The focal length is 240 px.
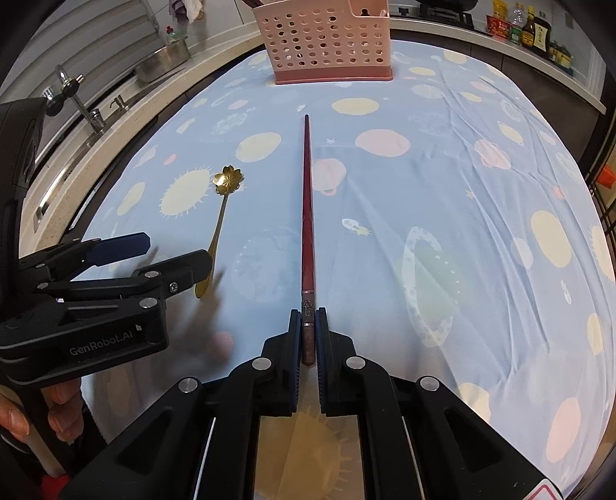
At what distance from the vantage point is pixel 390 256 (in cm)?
13.6

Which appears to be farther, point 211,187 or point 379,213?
point 211,187

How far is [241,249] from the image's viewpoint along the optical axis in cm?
15.8

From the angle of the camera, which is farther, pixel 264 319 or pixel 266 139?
pixel 266 139

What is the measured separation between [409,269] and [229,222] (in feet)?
0.427

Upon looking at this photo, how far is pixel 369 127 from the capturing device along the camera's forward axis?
0.649ft

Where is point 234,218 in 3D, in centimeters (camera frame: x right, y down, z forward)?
(-5.7, -3.1, 17.4)

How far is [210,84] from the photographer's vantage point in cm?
40.0

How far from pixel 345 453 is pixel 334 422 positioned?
0.063 ft

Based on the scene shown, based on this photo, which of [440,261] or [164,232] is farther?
[164,232]

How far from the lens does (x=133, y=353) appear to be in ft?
0.205

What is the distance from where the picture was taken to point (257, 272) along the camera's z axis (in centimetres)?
14.8

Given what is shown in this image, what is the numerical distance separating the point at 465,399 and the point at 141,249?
0.240 meters

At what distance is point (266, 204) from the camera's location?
0.173 metres

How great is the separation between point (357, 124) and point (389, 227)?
12.5 centimetres

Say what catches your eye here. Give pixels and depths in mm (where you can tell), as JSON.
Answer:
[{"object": "dark red chopstick", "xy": [307, 200], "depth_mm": 163}, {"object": "pink perforated utensil basket", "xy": [330, 42]}]

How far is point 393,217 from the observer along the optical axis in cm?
14.8

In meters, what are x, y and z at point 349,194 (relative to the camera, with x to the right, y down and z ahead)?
(0.028, -0.046, 0.163)
